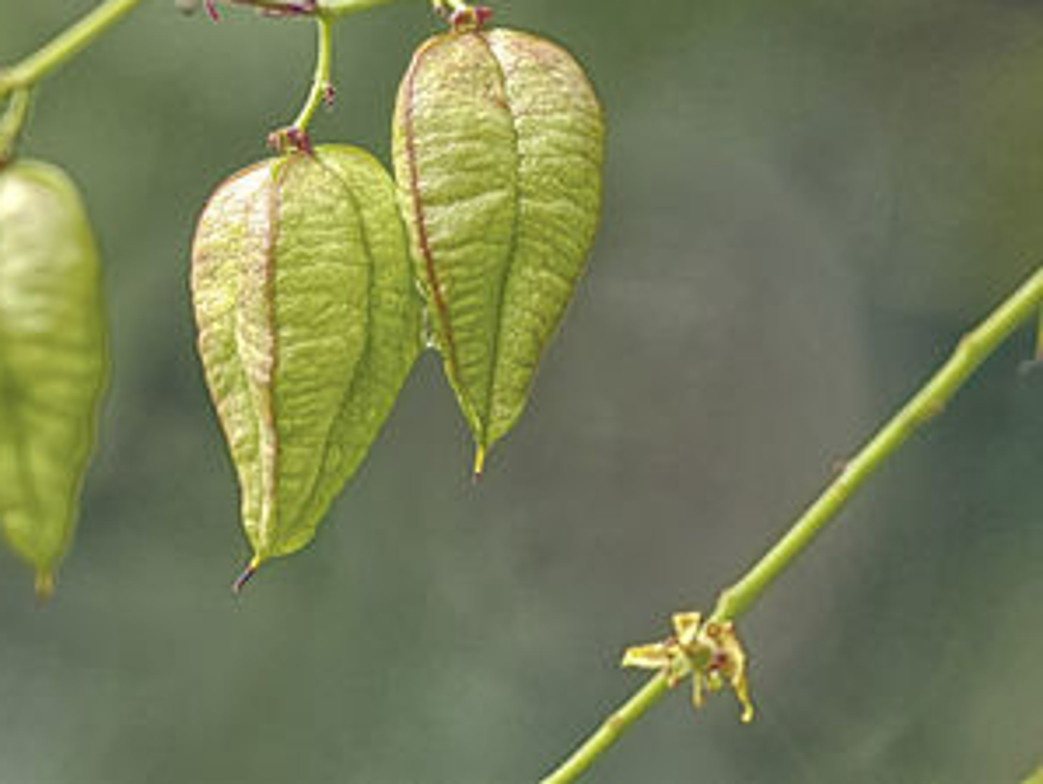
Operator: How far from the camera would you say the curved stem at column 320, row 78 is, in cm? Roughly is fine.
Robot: 32 centimetres
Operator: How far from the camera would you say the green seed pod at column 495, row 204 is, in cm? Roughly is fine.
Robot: 31 centimetres
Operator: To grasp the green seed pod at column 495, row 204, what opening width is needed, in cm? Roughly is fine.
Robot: 2 centimetres
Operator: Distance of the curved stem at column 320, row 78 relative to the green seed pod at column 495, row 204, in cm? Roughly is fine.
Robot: 2 centimetres
